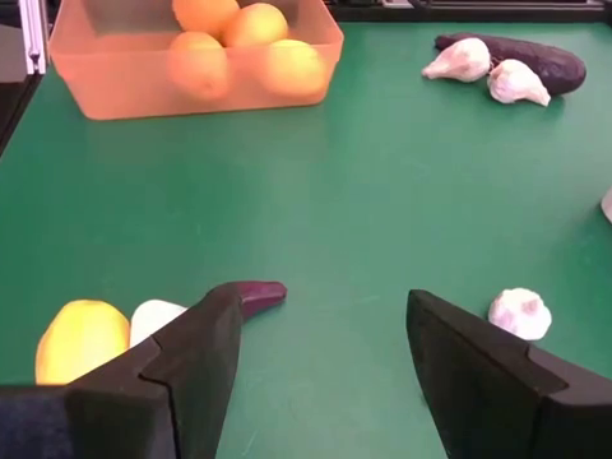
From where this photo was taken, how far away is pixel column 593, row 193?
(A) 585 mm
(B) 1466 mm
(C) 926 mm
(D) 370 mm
D
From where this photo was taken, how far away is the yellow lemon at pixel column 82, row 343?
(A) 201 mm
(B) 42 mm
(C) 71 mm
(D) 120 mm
A
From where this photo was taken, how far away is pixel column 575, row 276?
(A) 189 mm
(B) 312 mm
B
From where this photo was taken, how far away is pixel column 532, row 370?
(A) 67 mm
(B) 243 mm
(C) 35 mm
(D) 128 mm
A
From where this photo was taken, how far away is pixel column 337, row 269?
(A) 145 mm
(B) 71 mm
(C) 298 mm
C
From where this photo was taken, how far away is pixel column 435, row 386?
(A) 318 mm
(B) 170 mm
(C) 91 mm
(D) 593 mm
C
